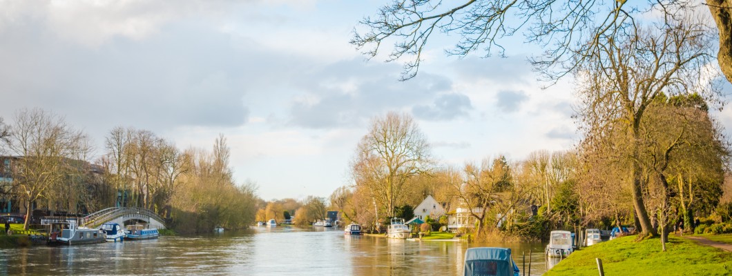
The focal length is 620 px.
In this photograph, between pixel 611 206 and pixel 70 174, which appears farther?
pixel 70 174

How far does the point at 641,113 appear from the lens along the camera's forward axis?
27.2 meters

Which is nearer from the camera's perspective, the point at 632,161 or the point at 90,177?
the point at 632,161

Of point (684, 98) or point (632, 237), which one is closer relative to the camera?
point (684, 98)

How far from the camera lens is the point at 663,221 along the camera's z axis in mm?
26422

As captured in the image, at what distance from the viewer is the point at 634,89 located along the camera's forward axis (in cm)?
2670

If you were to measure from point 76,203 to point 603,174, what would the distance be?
61.5m

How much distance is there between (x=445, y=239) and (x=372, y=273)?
36557 mm

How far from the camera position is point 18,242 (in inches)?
1900

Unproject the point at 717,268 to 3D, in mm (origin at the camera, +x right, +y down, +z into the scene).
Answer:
(10714, 3985, 18812)

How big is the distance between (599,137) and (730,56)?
45.9ft

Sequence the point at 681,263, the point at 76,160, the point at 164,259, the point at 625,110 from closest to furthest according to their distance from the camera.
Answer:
the point at 681,263
the point at 625,110
the point at 164,259
the point at 76,160

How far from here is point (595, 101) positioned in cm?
2273

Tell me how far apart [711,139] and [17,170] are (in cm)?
5815

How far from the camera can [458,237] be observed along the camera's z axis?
64.8m

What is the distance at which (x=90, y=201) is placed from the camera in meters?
76.0

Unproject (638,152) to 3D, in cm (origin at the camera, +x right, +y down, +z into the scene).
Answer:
(1224, 67, 2775)

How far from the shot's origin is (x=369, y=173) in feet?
255

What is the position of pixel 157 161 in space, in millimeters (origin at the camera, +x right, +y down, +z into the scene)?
(-26797, 3056, 79250)

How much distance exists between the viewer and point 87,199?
2876 inches

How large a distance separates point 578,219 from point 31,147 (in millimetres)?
51773

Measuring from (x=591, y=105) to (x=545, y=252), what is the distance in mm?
17621

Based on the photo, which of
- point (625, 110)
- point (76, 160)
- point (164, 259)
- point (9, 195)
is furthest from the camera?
point (76, 160)
